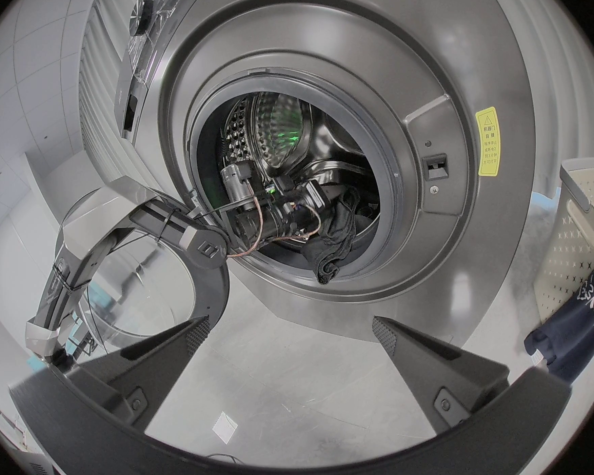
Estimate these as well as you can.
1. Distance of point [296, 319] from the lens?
555mm
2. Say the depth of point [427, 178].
132mm
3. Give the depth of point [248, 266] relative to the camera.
420mm
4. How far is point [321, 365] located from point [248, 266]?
364mm
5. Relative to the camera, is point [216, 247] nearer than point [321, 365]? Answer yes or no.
yes
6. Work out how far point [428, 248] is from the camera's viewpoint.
177mm
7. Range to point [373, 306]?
299mm
